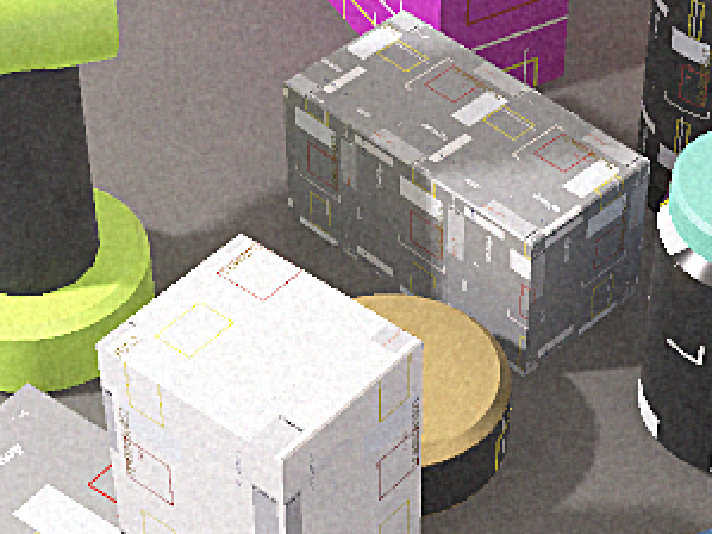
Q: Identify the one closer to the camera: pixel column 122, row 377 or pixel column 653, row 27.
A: pixel column 122, row 377
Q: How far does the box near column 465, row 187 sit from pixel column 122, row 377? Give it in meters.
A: 0.191 m
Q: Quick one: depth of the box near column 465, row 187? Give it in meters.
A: 0.816 m
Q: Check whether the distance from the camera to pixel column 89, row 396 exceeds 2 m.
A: no
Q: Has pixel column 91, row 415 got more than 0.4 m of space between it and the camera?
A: yes
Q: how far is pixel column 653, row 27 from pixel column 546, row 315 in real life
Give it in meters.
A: 0.120 m
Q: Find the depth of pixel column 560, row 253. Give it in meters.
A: 0.812 m
